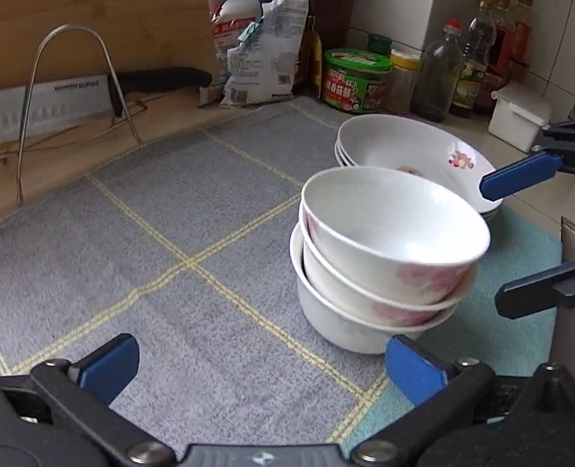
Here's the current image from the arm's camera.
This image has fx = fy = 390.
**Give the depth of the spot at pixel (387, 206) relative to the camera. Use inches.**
10.0 in

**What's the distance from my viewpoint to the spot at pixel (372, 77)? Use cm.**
51.1 cm

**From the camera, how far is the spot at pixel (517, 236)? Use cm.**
37.4 cm

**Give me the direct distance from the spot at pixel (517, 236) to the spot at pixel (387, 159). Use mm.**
169 mm

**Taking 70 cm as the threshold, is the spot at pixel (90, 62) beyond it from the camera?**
No

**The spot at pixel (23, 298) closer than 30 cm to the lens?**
Yes

